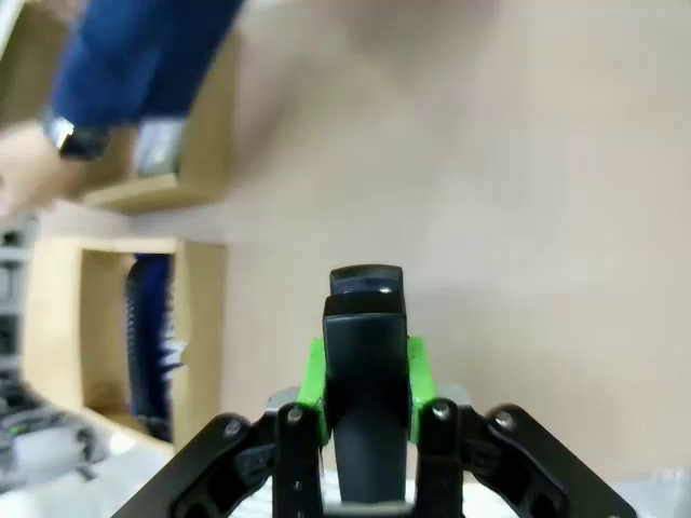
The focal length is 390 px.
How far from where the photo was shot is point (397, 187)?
0.394m

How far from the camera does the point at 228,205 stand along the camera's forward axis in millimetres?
457

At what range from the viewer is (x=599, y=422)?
31.6 centimetres

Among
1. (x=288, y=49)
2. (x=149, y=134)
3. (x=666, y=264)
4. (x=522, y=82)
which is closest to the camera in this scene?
(x=666, y=264)

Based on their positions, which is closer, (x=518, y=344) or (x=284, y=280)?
(x=518, y=344)

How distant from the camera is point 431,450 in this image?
91 mm

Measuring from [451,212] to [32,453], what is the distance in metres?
2.321

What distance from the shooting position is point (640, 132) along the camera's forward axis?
12.32 inches

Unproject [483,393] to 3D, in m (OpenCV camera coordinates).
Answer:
(0.135, 0.124, 0.357)

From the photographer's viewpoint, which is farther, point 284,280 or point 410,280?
point 284,280

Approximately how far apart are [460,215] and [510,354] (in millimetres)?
144

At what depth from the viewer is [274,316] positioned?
0.429 m

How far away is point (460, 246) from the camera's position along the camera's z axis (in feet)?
1.219

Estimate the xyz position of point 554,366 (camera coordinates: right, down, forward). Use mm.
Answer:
(202, 96, 336)

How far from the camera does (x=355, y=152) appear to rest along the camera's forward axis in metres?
0.410

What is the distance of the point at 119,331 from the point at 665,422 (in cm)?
69.5

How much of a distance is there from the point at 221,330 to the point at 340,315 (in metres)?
0.357
